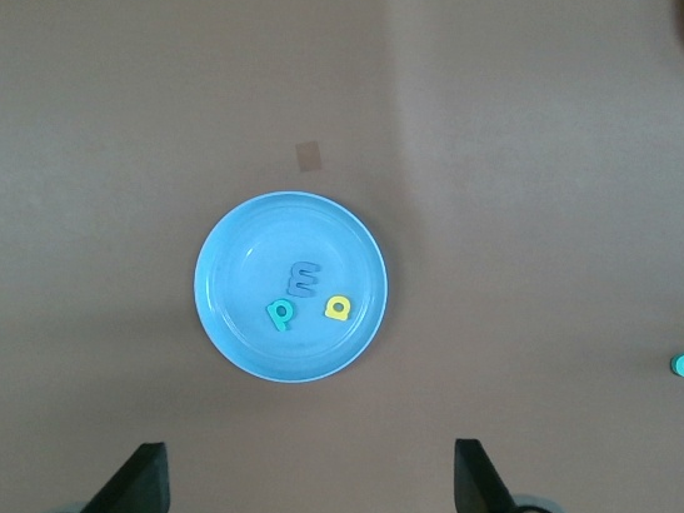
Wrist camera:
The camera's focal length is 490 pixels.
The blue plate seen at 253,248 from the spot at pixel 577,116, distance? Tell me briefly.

They're about 367 mm apart.

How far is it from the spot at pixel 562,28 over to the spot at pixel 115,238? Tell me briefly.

About 519 mm.

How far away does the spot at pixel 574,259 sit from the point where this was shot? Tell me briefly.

517 mm or so.

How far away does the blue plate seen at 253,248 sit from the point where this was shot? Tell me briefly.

It's roughly 514 mm from the lens.

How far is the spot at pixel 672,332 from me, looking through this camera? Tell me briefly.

It's 520 mm away.

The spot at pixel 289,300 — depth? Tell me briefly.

518 mm or so.

